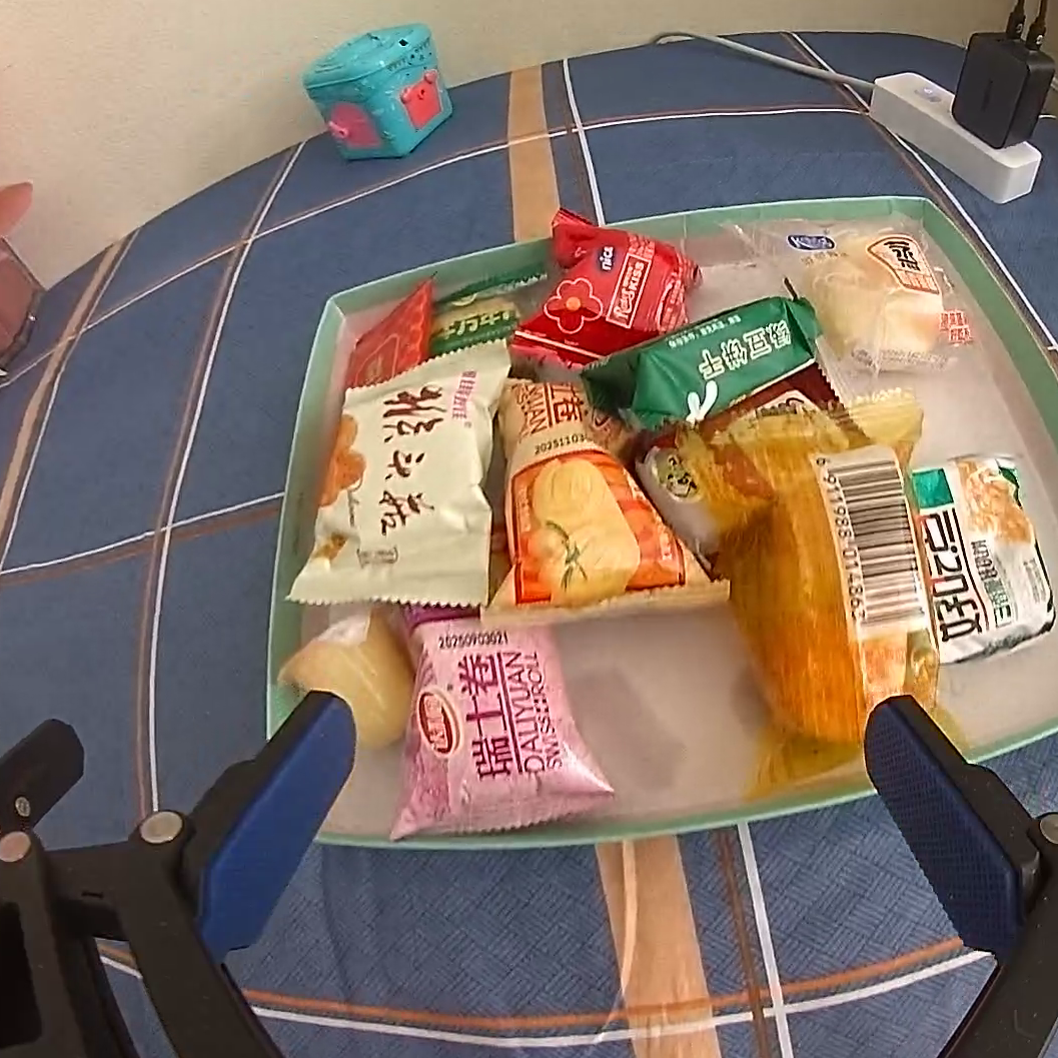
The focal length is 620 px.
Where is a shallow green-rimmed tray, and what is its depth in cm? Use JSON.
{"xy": [1048, 478], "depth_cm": 19.3}
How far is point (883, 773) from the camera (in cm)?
9.4
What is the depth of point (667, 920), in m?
0.156
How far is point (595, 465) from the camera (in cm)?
17.2
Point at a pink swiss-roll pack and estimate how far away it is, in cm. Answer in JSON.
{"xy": [494, 723], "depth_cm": 15.5}
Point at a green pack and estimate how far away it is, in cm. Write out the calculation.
Pixel: (715, 357)
Endpoints: (688, 323), (725, 410)
Span in pixels = sqrt((725 - 688)^2 + (410 - 323)^2) = 95 px
Real span ≈ 2.7 cm
Depth = focal length * real span / span in pixels = 620 * 2.7 / 95 = 17.6 cm
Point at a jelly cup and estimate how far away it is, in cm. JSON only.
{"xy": [354, 673], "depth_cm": 16.8}
